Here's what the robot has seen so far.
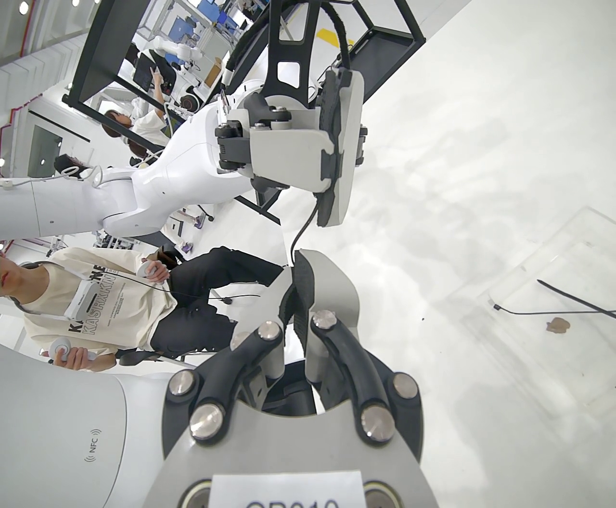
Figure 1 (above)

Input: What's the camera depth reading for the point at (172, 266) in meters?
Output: 0.989 m
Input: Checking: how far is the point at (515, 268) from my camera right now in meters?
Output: 0.181 m
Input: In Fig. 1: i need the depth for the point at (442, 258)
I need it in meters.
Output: 0.225 m
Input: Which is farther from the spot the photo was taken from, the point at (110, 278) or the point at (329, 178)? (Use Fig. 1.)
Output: the point at (110, 278)
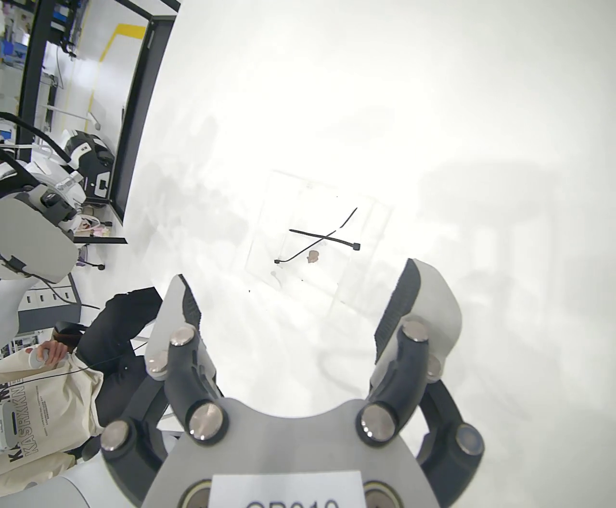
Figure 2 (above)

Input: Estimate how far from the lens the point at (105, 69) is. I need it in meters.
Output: 2.043 m
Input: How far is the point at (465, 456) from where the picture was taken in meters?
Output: 0.061 m
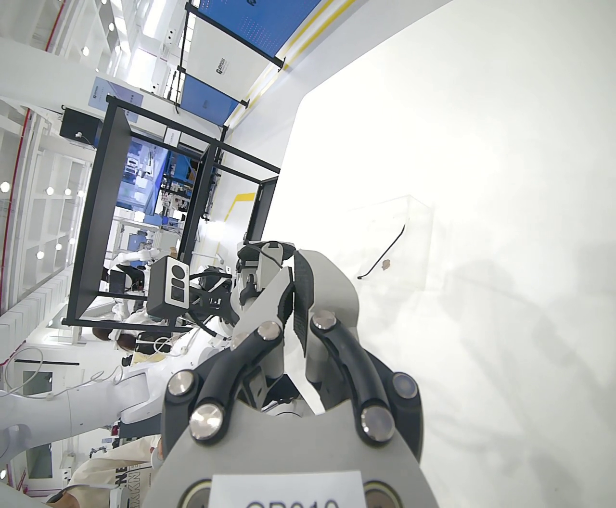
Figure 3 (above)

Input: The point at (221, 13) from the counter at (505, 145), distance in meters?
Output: 3.668 m
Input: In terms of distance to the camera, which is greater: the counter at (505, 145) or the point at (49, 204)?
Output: the point at (49, 204)
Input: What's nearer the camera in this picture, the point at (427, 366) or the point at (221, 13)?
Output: the point at (427, 366)
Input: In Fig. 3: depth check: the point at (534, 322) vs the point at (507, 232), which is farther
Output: the point at (507, 232)
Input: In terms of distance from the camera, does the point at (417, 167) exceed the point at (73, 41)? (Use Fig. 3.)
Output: no
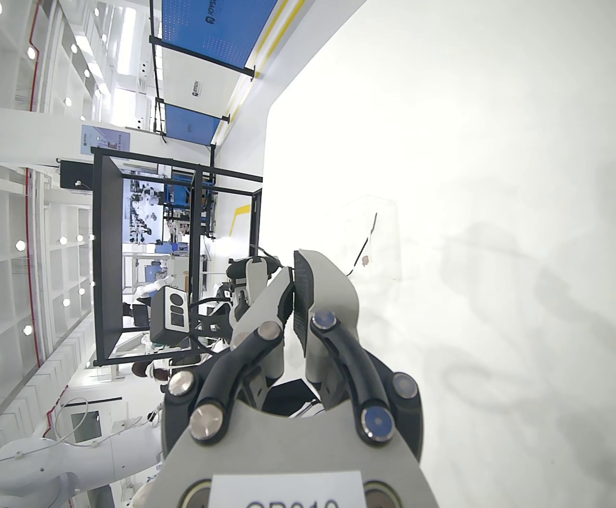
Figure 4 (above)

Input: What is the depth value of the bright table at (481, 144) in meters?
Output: 0.181 m
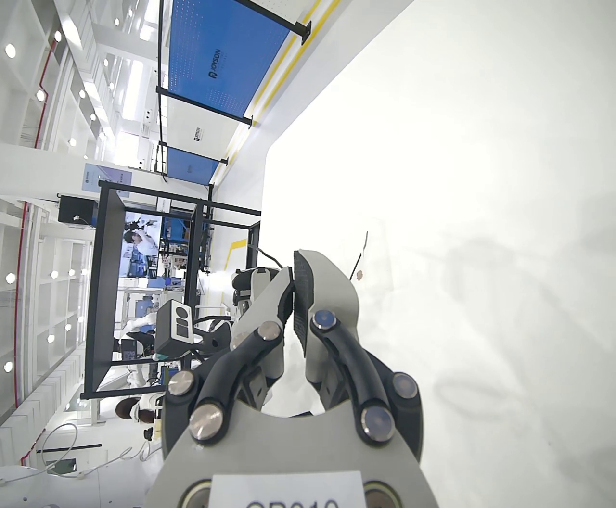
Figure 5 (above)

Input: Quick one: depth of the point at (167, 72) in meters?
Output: 2.615 m
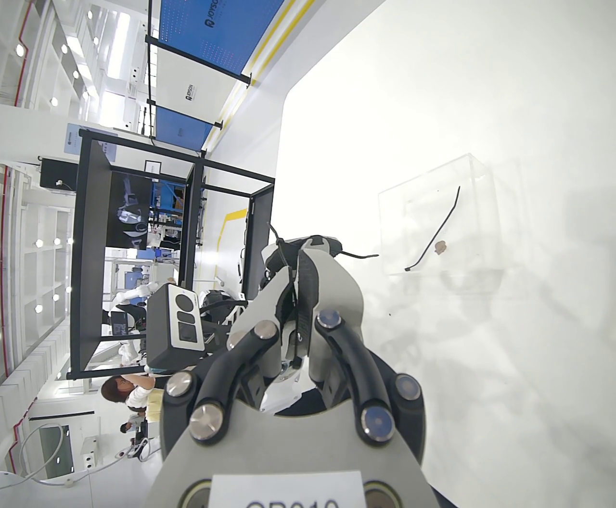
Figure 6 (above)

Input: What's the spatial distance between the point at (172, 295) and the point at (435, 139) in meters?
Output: 0.310 m
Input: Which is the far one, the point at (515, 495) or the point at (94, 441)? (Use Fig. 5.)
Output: the point at (94, 441)
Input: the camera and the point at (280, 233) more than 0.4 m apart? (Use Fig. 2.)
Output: no
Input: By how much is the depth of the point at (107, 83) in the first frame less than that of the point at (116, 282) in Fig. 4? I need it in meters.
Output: 0.296 m
